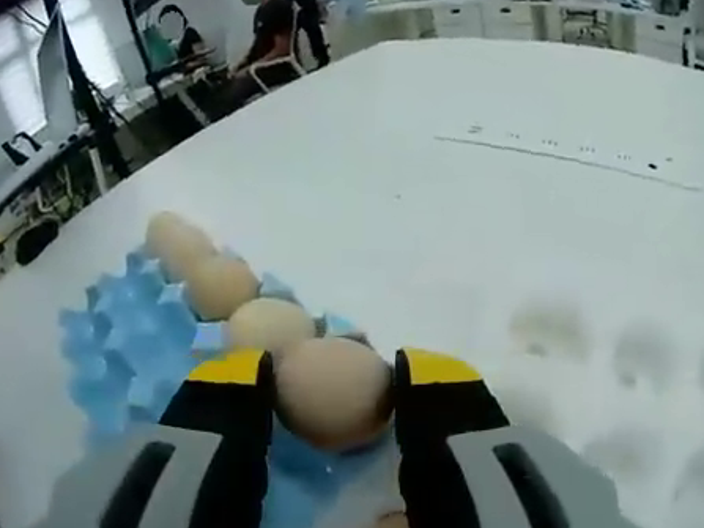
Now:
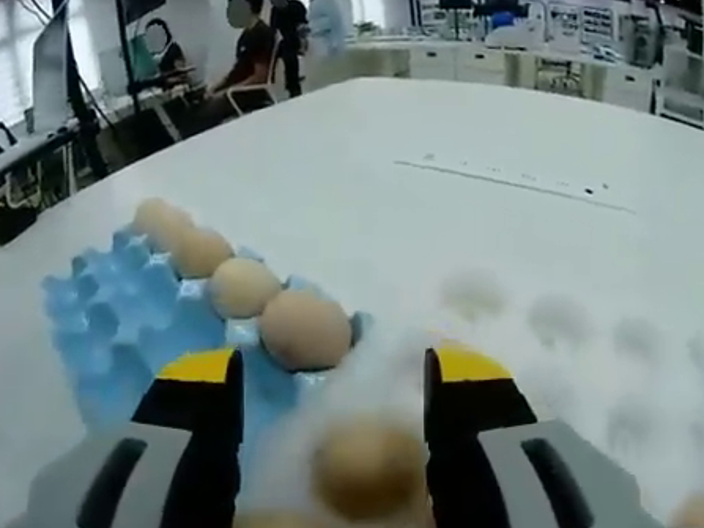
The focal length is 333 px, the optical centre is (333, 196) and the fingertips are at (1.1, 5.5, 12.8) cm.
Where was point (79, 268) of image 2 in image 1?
[94, 300]
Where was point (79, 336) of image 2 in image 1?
[97, 384]
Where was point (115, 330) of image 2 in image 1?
[131, 382]
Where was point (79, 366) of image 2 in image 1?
[97, 422]
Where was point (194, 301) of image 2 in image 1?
[212, 349]
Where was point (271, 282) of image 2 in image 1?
[302, 322]
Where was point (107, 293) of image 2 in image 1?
[121, 337]
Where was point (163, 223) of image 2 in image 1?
[175, 244]
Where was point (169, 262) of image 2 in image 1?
[184, 296]
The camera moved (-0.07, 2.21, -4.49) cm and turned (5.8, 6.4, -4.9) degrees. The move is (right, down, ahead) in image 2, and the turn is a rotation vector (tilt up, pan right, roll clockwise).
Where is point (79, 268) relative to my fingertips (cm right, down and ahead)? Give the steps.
Same point in image 1: (94, 300)
Lens distortion: noticeable, but triangulation still works here
Corrected for the turn = (94, 300) rotated by (-5.8, -6.4, 4.9) degrees = (11, 325)
Parallax in x = 11 - 79 = -68 px
Pixels from centre = 11 - 333 = -322 px
Depth = (focal length * move right - pixels from centre * move ahead) / parallax = (333 * (-0.07) - (-322) * (-4.49)) / (-68) = (-23.31 - 1445.78) / (-68) = -1469.09 / (-68) = 21.6 cm
Right of the camera: about -21.4 cm
Down from the camera: about 6.1 cm
From the fingertips = (right, down, depth) - fingertips = (-21.4, 6.1, 21.6) - (1.1, 5.5, 12.8) = (-22.5, 0.6, 8.8) cm
Is that point where the fingertips would close? no
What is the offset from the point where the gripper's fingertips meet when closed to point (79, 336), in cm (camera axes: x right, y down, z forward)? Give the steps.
Same point in image 1: (97, 384)
Lens distortion: too large to triangulate
Estimated depth: about 15.9 cm
Right of the camera: about -16.9 cm
Down from the camera: about 9.3 cm
From the fingertips = (right, down, depth) - fingertips = (-16.9, 9.3, 15.9) - (1.1, 5.5, 12.8) = (-18.0, 3.8, 3.1) cm
Is that point where the fingertips would close? no
